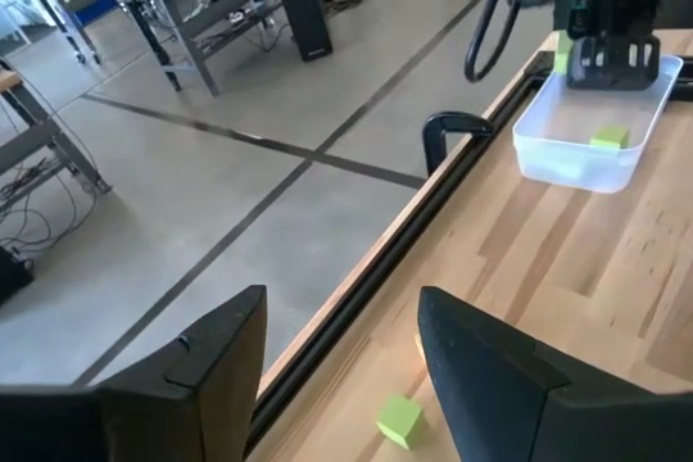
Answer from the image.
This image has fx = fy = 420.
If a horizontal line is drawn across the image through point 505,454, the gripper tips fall above it.
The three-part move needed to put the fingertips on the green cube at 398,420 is 60 mm right, 202 mm down and 170 mm forward.
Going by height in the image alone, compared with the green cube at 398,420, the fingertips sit higher.
